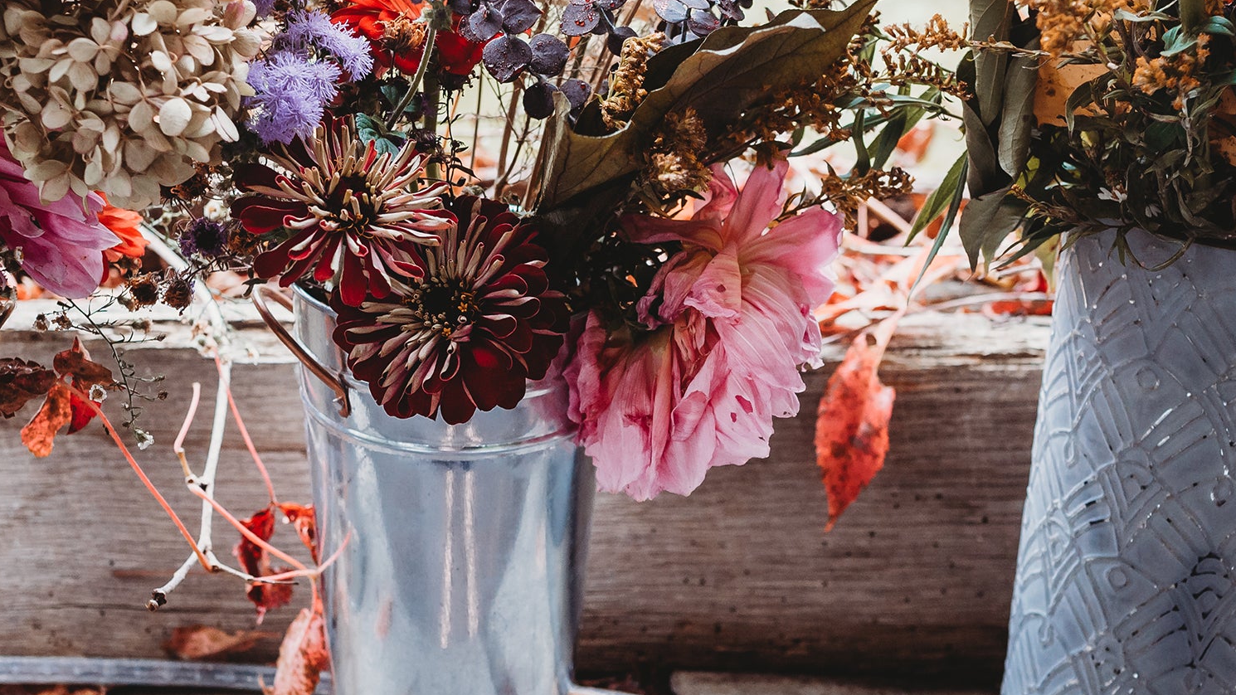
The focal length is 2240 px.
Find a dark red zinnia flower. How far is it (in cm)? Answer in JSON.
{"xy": [458, 323], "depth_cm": 79.8}
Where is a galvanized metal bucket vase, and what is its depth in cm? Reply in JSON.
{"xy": [1184, 541], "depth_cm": 88.3}
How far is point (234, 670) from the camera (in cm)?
109.6
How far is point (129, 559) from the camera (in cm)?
108.3
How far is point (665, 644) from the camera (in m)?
1.101
